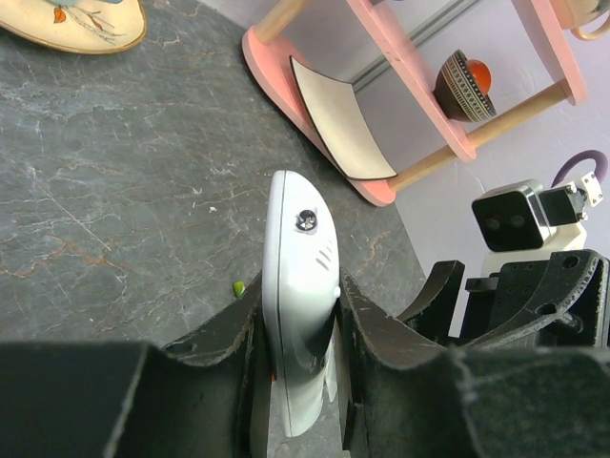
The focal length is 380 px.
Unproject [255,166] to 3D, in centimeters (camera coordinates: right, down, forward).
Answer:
(-7.1, -8.2, 48.5)

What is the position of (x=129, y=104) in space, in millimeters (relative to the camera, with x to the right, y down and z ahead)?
(-182, -125, 370)

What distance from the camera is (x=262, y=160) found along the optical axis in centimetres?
50.2

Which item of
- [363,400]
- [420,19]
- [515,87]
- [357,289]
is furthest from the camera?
[420,19]

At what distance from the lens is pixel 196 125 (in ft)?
1.420

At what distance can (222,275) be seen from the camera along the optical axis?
370 millimetres

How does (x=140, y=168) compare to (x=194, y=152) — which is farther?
(x=194, y=152)

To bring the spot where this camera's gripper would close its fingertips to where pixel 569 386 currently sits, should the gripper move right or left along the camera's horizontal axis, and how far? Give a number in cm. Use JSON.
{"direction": "right", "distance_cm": 2.5}

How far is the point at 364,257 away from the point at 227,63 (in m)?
0.359

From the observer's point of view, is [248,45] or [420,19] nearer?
[248,45]

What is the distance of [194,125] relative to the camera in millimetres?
431

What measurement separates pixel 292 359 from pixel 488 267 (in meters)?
0.195

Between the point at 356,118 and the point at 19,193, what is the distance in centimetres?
57.4

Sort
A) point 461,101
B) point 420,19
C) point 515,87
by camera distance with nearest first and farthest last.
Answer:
point 461,101
point 515,87
point 420,19

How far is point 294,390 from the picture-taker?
4.56 inches

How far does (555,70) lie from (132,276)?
0.605m

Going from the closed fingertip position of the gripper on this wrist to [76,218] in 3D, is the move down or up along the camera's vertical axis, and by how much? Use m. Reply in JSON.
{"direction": "up", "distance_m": 0.028}

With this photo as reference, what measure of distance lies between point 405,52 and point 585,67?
0.351m

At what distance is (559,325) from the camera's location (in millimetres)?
173

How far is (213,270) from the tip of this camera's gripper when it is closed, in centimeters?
23.4

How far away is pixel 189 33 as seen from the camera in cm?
49.8

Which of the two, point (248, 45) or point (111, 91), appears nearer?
point (111, 91)

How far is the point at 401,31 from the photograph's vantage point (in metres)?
0.607

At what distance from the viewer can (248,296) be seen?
0.113 metres

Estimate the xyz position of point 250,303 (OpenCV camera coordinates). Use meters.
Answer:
(-0.017, 0.021, 0.107)

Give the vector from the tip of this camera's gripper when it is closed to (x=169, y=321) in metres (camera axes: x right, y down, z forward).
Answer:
(-0.115, 0.056, 0.158)

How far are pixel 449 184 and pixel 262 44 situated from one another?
0.454 m
